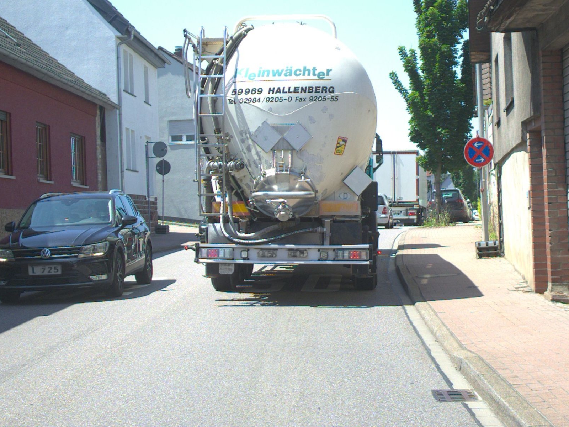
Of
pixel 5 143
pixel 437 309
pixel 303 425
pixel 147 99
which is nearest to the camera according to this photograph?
pixel 303 425

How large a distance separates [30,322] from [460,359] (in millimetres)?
6258

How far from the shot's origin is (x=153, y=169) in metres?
46.3

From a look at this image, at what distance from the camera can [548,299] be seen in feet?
52.7

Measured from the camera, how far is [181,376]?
1000 centimetres

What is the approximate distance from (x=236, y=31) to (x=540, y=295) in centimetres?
547

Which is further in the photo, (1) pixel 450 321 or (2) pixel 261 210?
(2) pixel 261 210

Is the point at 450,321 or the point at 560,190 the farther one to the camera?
the point at 560,190

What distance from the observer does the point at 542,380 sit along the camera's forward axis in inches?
346

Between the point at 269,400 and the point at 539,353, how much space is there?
2.56 metres

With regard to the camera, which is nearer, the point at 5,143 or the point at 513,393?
the point at 513,393

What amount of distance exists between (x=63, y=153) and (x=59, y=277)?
14642 mm

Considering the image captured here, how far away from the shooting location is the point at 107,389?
9425mm

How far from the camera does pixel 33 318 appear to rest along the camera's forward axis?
15.7 meters

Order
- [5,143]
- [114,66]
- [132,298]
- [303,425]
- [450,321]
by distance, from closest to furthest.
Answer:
[303,425] → [450,321] → [132,298] → [5,143] → [114,66]

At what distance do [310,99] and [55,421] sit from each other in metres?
8.31

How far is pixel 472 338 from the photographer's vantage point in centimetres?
1207

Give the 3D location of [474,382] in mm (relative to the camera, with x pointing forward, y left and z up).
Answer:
(9761, -1525, -1342)

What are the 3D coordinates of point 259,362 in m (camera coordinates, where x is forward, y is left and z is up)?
(10.82, 0.22, -1.31)

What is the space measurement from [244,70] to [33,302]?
16.8 feet

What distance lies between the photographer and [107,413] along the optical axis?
27.3 feet

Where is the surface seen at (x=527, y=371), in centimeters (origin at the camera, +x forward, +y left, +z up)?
(937, -187, -120)

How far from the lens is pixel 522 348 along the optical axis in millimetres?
10924
